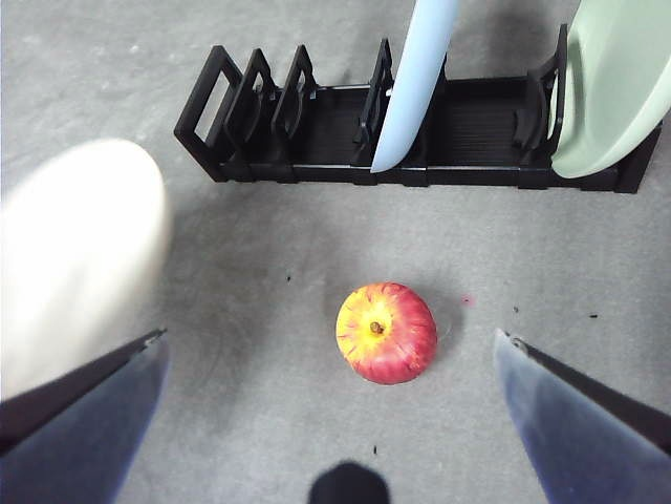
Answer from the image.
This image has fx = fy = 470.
Q1. Could you work out the distance between the apple near [387, 332] and point [632, 146]? Use a full sentence.
A1. The straight-line distance between the apple near [387, 332] and point [632, 146] is 194 mm.

Q2. How long would a straight line from point [614, 354] to point [455, 426] be? Use a full sentence.
A2. As the crow flies, point [614, 354] to point [455, 426] is 122 mm.

Q3. How far does the camera sit from the apple near [387, 332]? Use a full sentence.
A3. Relative to the camera, the apple near [387, 332] sits at a depth of 323 mm.

